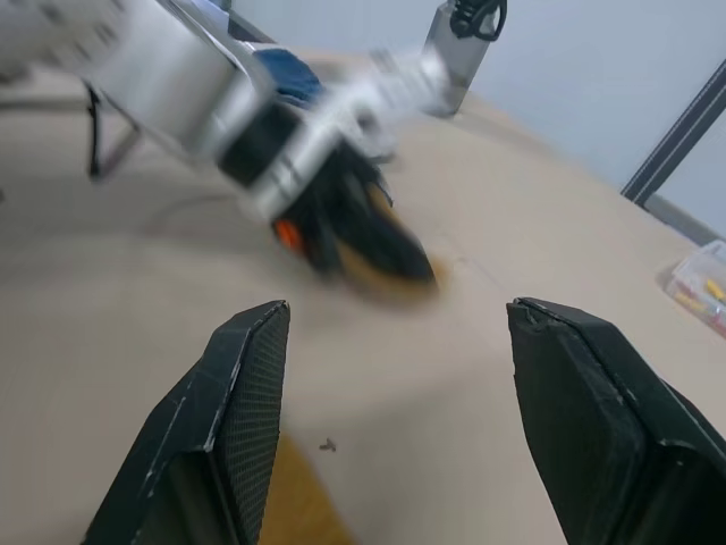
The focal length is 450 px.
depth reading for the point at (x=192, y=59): 196 mm
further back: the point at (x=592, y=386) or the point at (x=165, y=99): the point at (x=165, y=99)
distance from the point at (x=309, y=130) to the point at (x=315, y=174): 22 mm
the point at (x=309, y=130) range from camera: 226 mm
